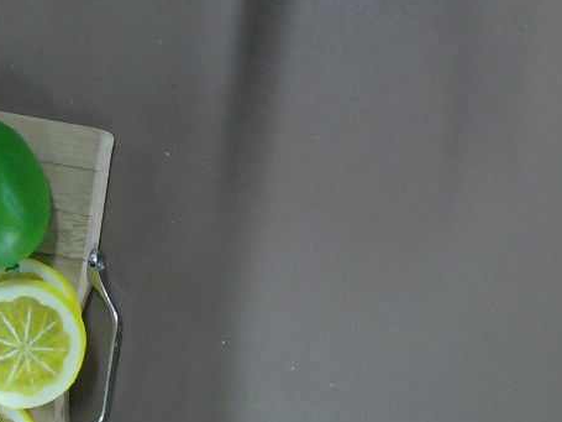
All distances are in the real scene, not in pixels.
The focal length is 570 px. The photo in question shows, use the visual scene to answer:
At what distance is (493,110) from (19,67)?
24.4cm

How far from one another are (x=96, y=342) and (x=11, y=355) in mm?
43

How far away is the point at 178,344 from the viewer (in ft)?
0.992

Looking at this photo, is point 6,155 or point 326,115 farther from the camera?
point 326,115

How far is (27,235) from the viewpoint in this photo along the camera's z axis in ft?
0.834

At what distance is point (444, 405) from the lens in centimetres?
29.8

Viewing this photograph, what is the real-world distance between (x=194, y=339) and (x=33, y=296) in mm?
82

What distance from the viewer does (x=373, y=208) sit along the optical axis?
0.971 feet

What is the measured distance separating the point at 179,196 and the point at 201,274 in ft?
0.139

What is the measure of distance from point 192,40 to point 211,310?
0.457ft

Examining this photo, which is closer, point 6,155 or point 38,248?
point 6,155

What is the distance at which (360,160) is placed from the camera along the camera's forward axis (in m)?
0.295

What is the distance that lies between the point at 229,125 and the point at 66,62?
8.9cm

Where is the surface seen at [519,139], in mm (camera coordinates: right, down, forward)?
(123, -37, 292)

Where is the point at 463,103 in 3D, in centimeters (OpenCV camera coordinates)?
(9.4, -5.5, 29.2)

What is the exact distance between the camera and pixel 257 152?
297 millimetres

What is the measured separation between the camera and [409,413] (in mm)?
299

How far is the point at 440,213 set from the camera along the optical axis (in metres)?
0.295

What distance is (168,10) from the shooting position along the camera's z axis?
0.972ft

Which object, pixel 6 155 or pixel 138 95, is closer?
pixel 6 155

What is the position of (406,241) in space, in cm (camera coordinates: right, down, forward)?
(6.6, 1.6, 29.6)
